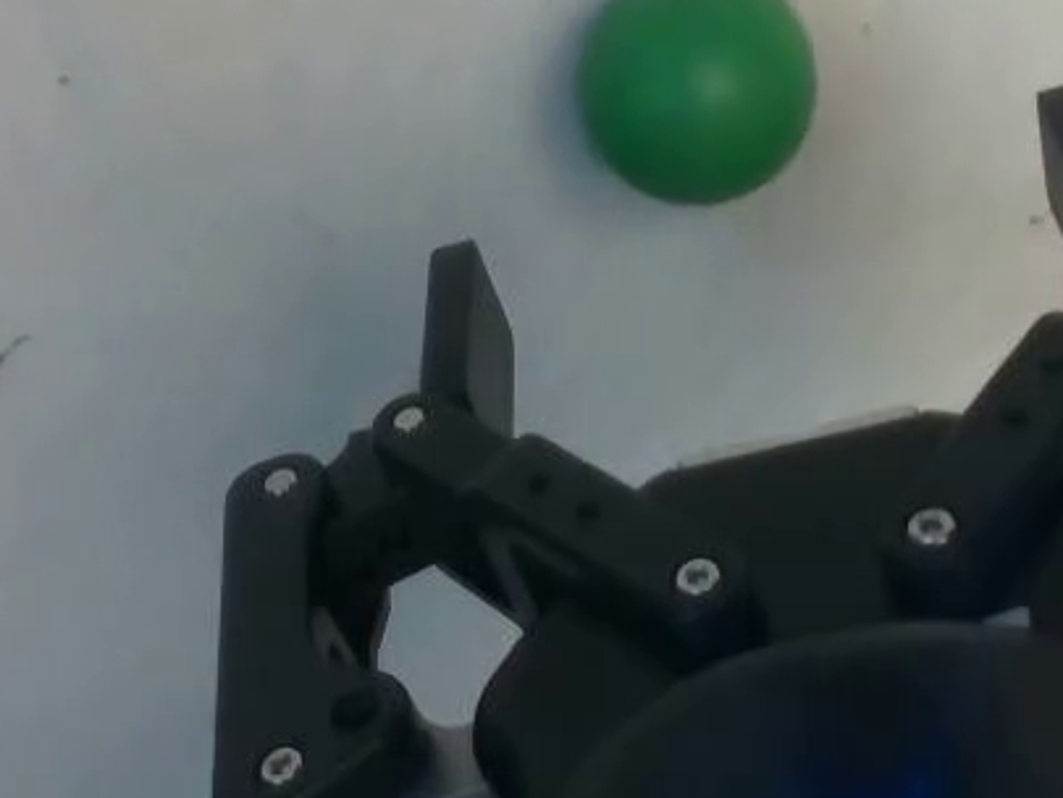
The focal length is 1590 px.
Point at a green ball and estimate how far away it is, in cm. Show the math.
Location: (699, 74)
Edge pixels: (578, 80), (814, 80)
Size in pixels = 814 - 578 = 236 px
Real size: about 4.2 cm
Depth = focal length * real size / size in pixels = 1590 * 4.2 / 236 = 28.3 cm
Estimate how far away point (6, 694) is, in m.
0.425
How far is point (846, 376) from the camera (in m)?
0.361
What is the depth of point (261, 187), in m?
0.329
